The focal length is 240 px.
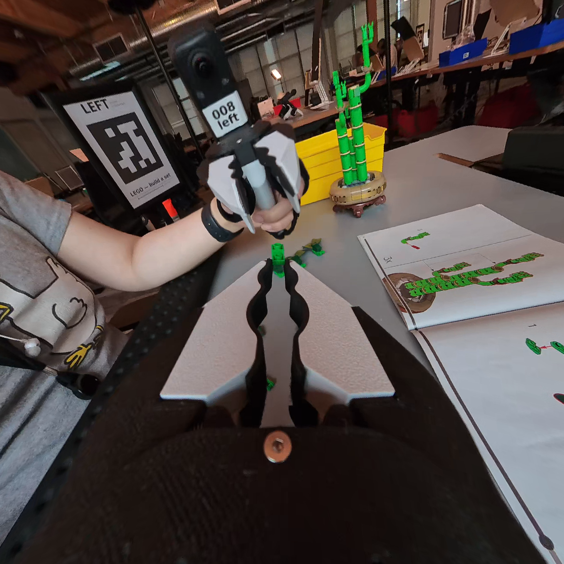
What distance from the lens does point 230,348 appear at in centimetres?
7.8

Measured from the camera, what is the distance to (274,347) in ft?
0.84

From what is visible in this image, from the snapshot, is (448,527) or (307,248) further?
(307,248)

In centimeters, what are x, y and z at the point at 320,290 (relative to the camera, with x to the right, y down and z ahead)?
(1.7, 0.4, 10.5)

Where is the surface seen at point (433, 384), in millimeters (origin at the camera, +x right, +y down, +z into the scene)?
(43, 29, 67)

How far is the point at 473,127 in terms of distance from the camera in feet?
2.07

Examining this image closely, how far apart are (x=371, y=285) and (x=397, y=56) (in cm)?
481.4

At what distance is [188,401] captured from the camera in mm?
63

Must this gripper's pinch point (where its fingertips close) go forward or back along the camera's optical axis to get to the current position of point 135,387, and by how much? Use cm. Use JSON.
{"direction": "back", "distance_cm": 8.7}

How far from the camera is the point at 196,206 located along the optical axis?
3.74 m

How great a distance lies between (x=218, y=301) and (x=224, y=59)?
231mm

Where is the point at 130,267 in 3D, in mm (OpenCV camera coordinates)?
(-255, -24, 398)

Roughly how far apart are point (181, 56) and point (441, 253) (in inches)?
13.09

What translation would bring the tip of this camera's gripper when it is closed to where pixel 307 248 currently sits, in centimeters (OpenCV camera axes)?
(4.5, -4.2, 24.1)

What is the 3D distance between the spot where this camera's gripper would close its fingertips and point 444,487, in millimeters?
125

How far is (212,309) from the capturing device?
9.4 centimetres

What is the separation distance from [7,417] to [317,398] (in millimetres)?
341

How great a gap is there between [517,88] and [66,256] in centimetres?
391.9

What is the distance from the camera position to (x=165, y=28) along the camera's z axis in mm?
4778

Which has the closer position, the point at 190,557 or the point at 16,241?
the point at 190,557

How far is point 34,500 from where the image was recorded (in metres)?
0.18

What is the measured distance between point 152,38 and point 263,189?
2.96m

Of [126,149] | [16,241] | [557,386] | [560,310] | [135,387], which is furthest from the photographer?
[126,149]

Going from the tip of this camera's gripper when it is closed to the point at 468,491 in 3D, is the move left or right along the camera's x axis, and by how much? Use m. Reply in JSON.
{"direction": "right", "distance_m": 0.039}

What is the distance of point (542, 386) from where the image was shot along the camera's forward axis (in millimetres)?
161

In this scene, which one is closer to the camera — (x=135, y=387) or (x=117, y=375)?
(x=135, y=387)

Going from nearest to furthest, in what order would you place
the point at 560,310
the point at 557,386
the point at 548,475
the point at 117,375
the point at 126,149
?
the point at 548,475
the point at 557,386
the point at 560,310
the point at 117,375
the point at 126,149
